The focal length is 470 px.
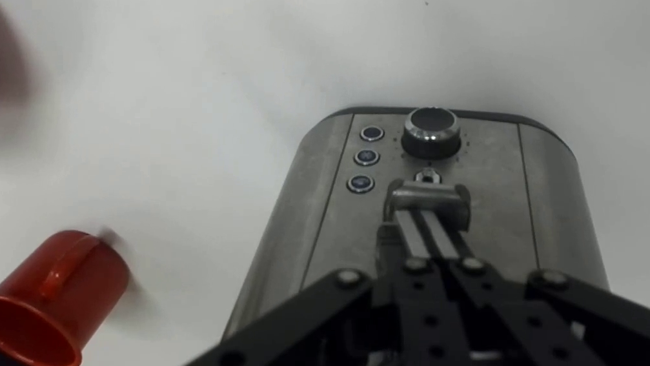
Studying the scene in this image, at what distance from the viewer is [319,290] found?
4.54 inches

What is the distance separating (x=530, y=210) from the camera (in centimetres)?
19.6

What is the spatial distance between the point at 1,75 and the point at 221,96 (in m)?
0.17

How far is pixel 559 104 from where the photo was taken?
25.2cm

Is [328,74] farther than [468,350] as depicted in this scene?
Yes

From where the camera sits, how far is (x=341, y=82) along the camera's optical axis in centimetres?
27.5

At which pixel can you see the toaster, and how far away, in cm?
[497,216], 19.5 cm

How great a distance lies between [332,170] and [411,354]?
0.479 ft

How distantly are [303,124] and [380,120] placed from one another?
0.06 metres

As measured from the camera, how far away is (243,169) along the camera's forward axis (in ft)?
1.09

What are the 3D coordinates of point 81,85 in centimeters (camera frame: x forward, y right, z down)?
(32.4, -16.5, -6.6)

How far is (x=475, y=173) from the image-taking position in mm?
216

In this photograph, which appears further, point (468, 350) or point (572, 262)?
point (572, 262)

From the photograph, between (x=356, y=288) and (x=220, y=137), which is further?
(x=220, y=137)

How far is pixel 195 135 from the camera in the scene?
0.33 metres

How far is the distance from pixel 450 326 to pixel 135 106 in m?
0.29

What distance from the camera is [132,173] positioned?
36.1cm

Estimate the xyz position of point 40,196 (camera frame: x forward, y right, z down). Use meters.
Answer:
(0.403, -0.242, 0.012)
